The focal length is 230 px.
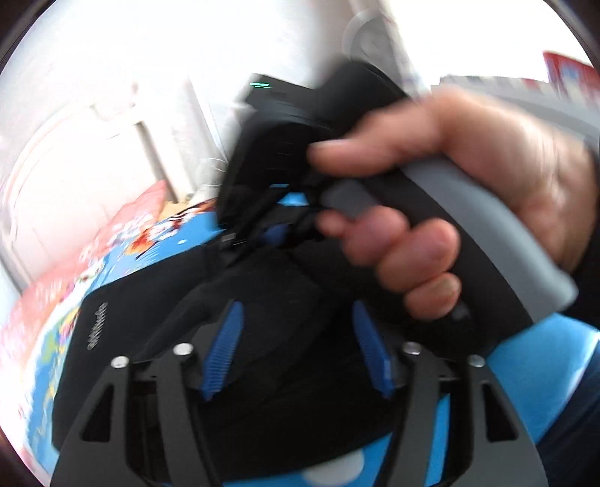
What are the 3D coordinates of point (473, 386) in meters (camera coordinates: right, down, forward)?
(0.054, 0.044, 0.046)

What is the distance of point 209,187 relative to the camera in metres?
0.78

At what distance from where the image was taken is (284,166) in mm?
108

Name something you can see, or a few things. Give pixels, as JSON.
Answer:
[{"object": "pants", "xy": [263, 300]}]

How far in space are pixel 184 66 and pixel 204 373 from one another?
101.4cm

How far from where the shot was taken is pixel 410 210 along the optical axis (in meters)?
0.08

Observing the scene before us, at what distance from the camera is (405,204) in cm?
8.5

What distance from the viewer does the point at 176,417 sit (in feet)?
0.14

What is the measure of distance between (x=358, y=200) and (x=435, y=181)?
37 millimetres

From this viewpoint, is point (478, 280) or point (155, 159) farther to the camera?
point (155, 159)

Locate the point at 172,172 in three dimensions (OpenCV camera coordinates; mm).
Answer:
(-493, -287, 763)

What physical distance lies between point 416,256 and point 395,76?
2.859 feet

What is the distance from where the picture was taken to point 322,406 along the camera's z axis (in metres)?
0.11

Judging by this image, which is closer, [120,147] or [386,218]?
[386,218]

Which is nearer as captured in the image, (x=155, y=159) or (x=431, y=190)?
(x=431, y=190)

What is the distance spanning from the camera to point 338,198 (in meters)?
0.11

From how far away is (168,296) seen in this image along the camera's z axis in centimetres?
19.4

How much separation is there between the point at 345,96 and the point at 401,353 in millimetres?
105
